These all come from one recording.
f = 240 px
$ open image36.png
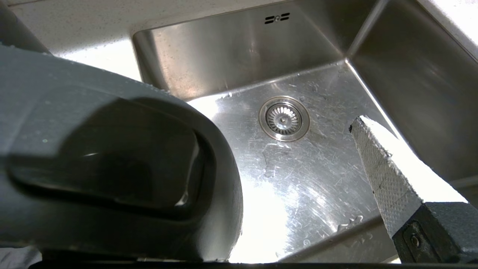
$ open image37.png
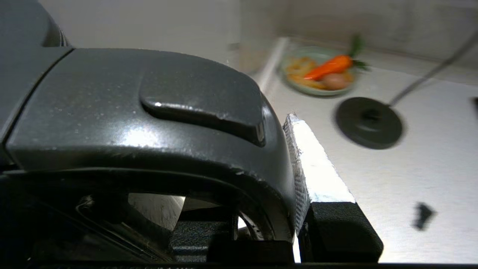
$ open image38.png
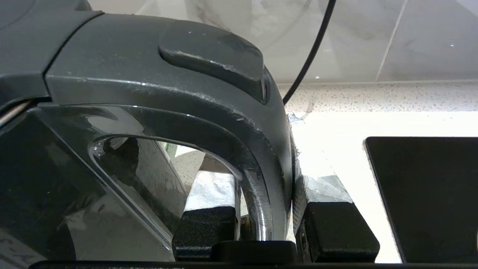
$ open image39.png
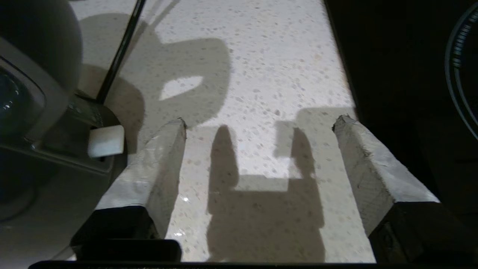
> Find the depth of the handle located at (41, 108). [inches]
3.2 inches.
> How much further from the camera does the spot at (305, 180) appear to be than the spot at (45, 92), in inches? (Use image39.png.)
3.5 inches.
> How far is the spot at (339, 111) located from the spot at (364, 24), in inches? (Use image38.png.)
4.7 inches.
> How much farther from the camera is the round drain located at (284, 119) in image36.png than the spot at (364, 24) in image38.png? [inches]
11.4 inches.
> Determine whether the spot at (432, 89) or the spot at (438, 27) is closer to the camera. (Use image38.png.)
The spot at (438, 27).
